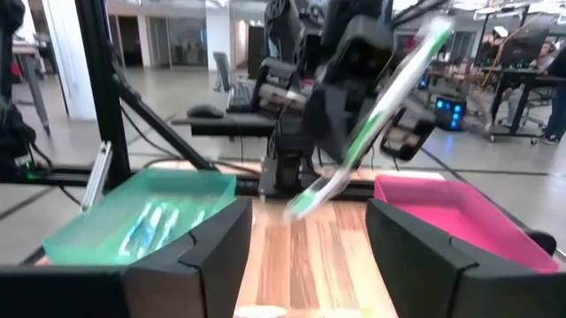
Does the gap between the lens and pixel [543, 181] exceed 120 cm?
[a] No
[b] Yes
[b]
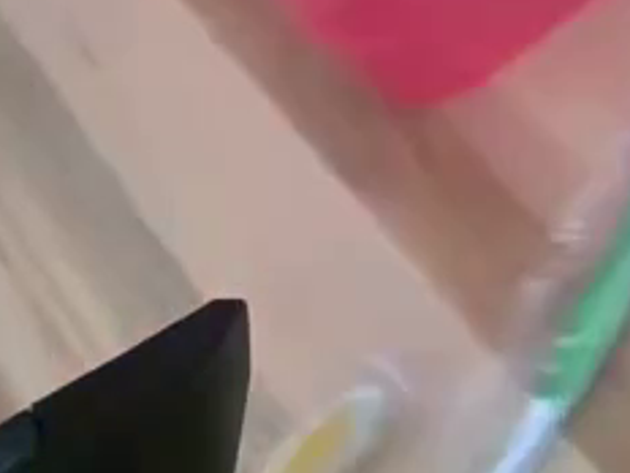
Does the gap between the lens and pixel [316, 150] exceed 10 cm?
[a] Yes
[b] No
[a]
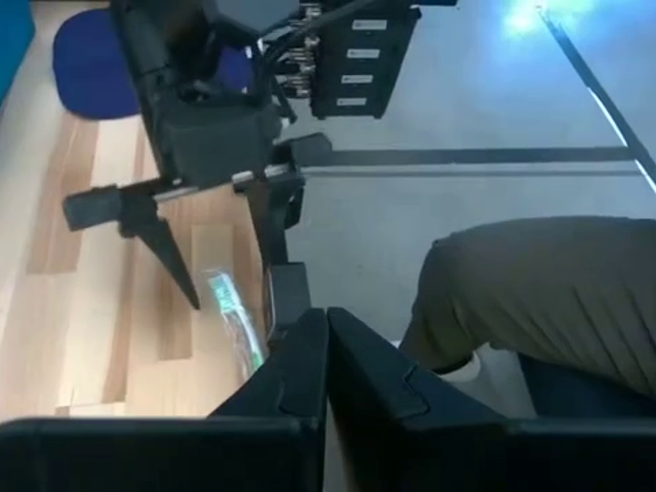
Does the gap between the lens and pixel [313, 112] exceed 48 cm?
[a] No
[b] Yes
[b]
